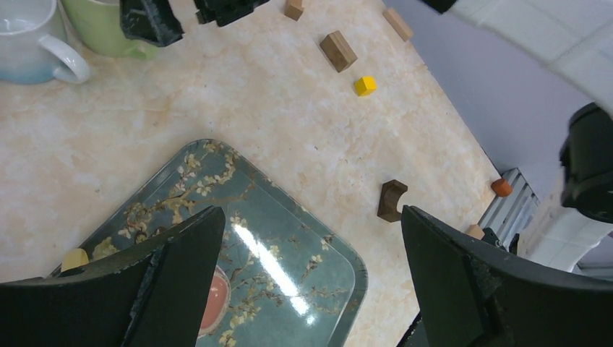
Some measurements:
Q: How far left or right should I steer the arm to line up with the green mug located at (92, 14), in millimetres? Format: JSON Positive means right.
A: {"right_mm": -217}
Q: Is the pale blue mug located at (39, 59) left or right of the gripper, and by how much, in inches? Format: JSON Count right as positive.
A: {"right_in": -10}
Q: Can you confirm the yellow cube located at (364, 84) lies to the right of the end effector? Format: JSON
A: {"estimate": true}
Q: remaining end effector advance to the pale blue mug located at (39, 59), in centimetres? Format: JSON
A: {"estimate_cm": 19}
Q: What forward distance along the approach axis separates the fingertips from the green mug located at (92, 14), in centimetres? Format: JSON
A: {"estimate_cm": 23}
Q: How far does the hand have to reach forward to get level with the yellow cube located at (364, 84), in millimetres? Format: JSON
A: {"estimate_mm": 386}
